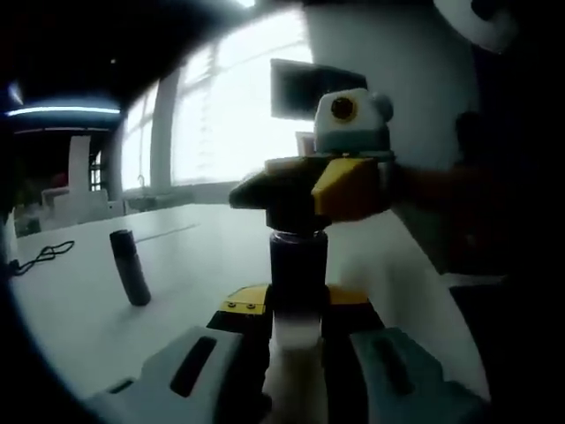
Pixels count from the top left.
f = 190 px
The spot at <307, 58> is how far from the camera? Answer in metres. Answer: Approximately 1.186 m.
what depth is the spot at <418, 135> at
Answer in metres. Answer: Approximately 0.929 m.
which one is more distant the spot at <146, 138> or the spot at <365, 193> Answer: The spot at <146, 138>.
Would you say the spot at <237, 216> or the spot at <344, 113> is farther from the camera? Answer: The spot at <237, 216>.
